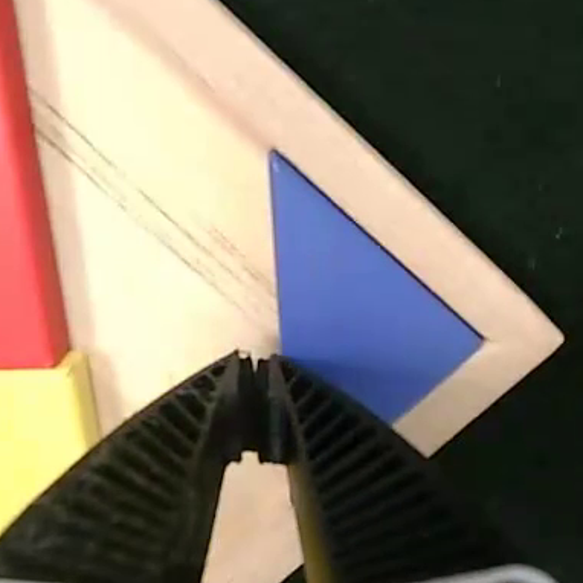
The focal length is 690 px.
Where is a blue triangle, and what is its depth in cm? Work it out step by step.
Pixel: (362, 324)
Edges: (283, 351), (379, 245)
Size in pixels = sqrt((379 - 283)^2 + (351 - 245)^2) = 143 px
Physical size ≈ 2.8 cm
Distance = focal length * physical size / size in pixels = 690 * 2.8 / 143 = 13.5 cm
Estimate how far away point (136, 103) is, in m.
0.117
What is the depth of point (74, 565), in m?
0.084
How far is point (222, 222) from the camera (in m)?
0.125
